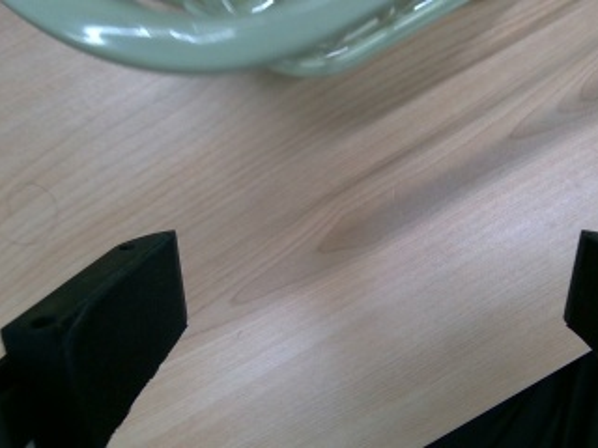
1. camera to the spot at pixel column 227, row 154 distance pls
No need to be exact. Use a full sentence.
In camera coordinates, the spot at pixel column 227, row 154 has a depth of 23 centimetres.
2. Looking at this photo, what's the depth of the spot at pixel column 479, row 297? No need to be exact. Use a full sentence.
The camera's distance to the spot at pixel column 479, row 297 comes out to 23 centimetres.
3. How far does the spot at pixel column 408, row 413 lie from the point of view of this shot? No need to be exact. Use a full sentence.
The camera's distance to the spot at pixel column 408, row 413 comes out to 24 centimetres.
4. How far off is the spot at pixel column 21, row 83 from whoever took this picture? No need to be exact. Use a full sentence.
By my estimate, the spot at pixel column 21, row 83 is 23 centimetres from the camera.
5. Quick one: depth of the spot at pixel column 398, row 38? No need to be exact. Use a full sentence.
The distance from the camera to the spot at pixel column 398, row 38 is 21 centimetres.
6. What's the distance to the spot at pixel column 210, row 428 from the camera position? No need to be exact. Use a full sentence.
The camera is separated from the spot at pixel column 210, row 428 by 24 centimetres.
